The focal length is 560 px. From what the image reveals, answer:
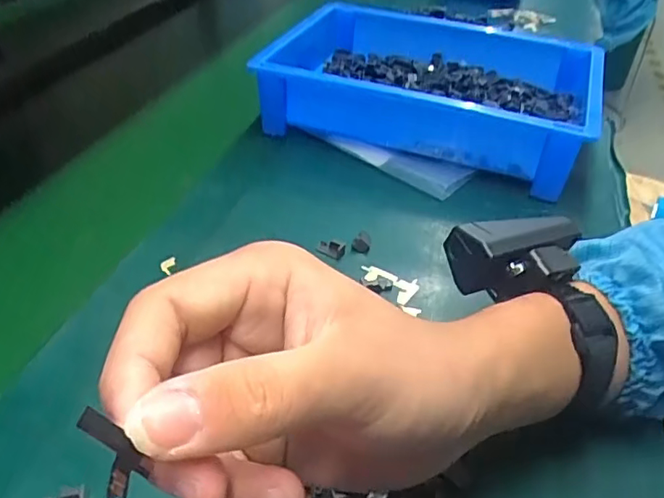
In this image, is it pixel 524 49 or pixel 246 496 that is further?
pixel 524 49

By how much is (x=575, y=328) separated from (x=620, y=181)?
295 millimetres

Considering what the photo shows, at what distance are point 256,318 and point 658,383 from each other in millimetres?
216

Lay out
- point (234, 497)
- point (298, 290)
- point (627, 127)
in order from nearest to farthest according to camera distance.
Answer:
point (234, 497) < point (298, 290) < point (627, 127)

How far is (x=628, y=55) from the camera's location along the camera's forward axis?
2103mm

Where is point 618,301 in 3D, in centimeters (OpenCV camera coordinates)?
(14.3, 2.6, 27.8)

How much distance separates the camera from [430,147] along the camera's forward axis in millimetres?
492

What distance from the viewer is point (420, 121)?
47.1 cm

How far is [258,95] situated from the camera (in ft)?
1.690

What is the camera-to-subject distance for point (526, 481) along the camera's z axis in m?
0.290

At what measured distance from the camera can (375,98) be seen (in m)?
0.466

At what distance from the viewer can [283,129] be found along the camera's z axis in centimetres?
53.1

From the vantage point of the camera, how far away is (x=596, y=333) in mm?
263

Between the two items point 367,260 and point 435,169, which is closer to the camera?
point 367,260

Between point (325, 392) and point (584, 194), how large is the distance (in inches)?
16.98

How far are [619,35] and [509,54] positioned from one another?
5.395 feet

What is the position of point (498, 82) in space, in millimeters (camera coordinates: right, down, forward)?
(176, -176, 588)

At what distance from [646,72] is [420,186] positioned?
2382mm

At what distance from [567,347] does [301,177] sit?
0.285m

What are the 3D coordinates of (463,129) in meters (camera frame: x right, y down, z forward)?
(0.111, -0.100, 0.469)

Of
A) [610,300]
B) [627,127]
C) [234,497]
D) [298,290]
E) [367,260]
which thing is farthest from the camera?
[627,127]

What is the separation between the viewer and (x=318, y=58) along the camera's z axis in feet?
1.943

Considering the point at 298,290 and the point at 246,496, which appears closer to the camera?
the point at 246,496
